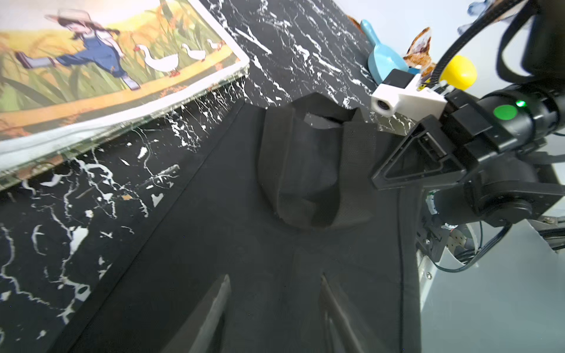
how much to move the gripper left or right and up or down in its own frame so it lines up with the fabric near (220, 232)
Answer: left 0.07 metres; down 0.08 metres
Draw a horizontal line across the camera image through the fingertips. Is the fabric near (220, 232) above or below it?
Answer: above
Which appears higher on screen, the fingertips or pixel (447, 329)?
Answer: the fingertips
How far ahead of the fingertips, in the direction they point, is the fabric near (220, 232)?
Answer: about 0.12 metres
